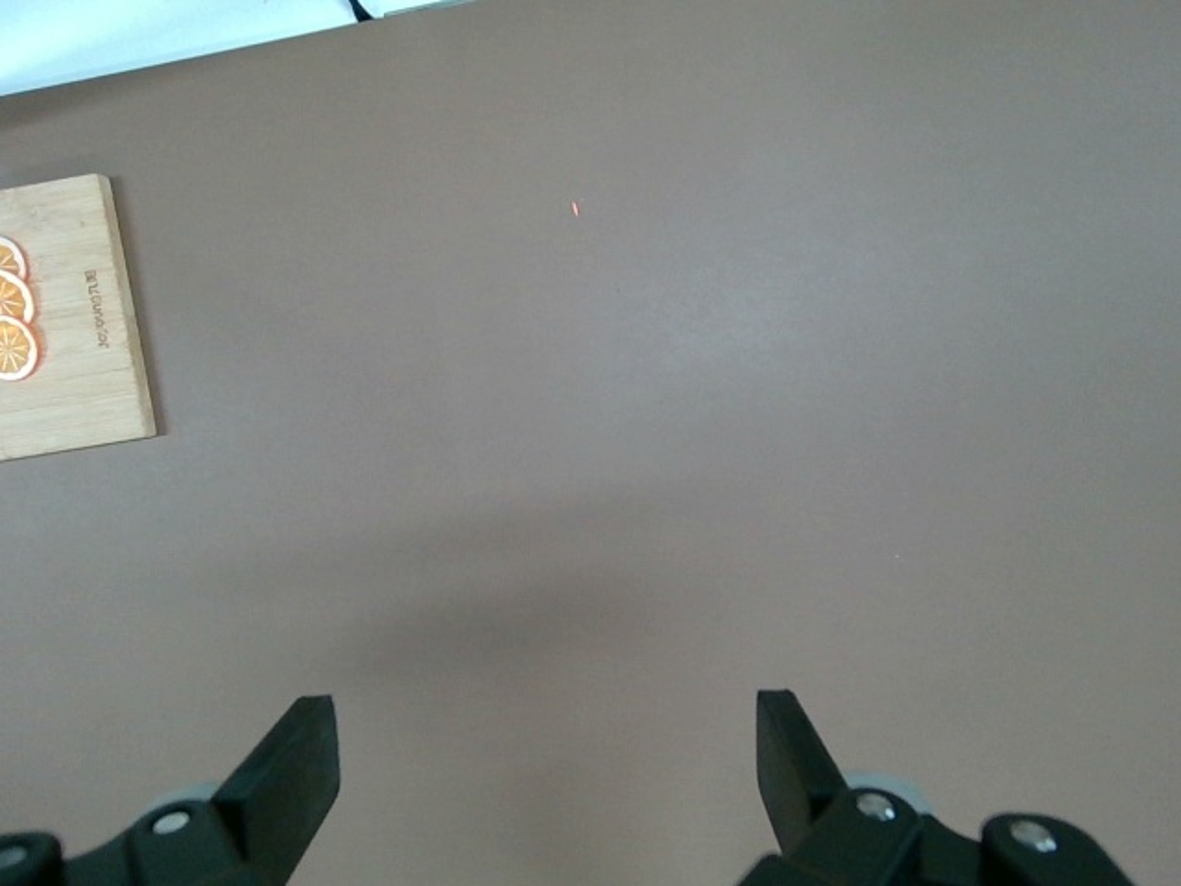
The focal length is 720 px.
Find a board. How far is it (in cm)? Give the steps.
Position in the image: (76, 392)
Edge pixels: (35, 185), (78, 448)
Size in pixels = √((78 - 35)² + (448 - 185)²) = 266 px
Real size ≈ 23.7 cm
Depth = focal length · real size / size in pixels = 720 · 23.7 / 266 = 64.2 cm
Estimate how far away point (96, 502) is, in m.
0.669
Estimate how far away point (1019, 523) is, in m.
0.616
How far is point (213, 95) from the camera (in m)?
0.635
